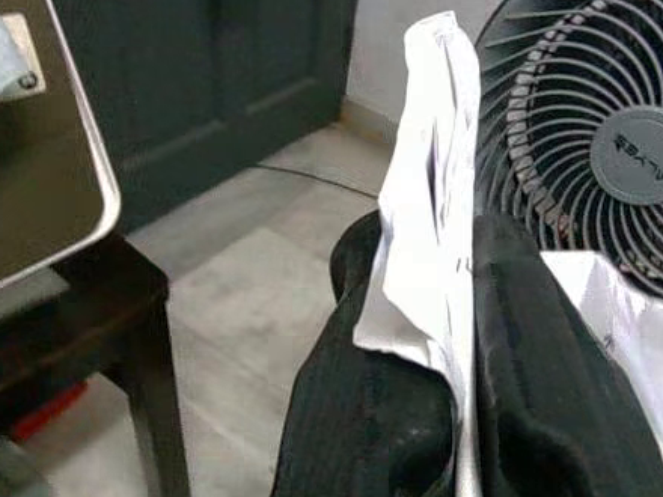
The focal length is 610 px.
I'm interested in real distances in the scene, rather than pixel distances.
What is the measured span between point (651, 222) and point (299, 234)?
3.124ft

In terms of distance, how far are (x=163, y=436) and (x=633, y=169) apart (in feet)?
1.972

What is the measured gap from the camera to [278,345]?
106.4cm

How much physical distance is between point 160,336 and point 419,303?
23.30 inches

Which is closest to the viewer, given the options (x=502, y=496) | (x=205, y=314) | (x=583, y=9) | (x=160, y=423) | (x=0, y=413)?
(x=502, y=496)

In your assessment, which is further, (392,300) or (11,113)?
(11,113)

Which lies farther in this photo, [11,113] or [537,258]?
[11,113]

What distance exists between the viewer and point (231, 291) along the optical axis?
115.2cm

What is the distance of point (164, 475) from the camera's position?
789mm

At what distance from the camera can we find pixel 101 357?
0.570 meters

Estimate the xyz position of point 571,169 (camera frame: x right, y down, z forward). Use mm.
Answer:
(157, -52, 382)

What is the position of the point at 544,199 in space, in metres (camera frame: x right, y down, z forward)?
(0.148, -0.034, 0.408)

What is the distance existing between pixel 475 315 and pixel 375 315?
1.2 centimetres

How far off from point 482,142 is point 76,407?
0.791 metres

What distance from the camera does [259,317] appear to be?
1109mm

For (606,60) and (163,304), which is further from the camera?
(163,304)

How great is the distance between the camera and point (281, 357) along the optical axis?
104.6 cm

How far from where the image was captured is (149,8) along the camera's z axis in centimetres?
100.9

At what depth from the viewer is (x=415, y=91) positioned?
0.085 metres

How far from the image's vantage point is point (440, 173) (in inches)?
3.04

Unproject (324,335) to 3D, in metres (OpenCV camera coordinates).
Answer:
(-0.001, 0.010, 0.070)

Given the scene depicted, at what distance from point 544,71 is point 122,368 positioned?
48.1 cm

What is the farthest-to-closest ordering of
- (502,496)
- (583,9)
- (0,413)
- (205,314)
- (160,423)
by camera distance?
(205,314) → (160,423) → (0,413) → (583,9) → (502,496)
